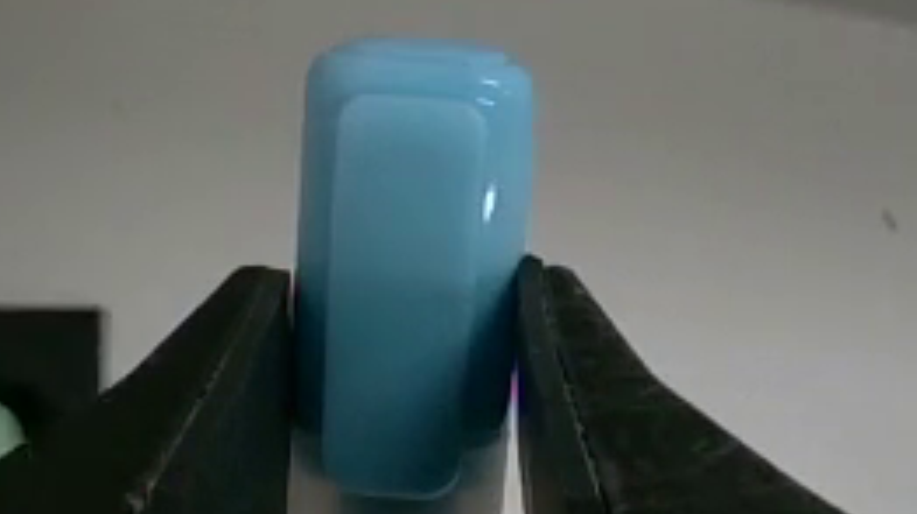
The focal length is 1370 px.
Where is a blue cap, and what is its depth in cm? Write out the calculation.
Location: (421, 124)
Edge pixels: (397, 496), (425, 42)
Size in the image = sqrt((425 - 397)^2 + (496 - 42)^2) = 455 px
Actual size: about 4.6 cm
Depth = focal length * actual size / size in the image = 1370 * 4.6 / 455 = 13.9 cm
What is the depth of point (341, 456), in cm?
13.9
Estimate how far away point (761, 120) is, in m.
0.49
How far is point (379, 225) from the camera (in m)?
0.13
